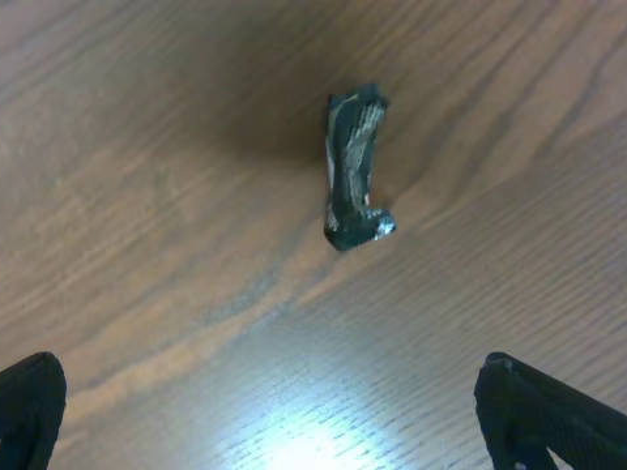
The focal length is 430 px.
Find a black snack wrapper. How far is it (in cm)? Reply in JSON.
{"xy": [358, 223], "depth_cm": 20.2}
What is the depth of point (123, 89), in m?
0.24
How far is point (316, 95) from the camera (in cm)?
22.7
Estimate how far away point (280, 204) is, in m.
0.23
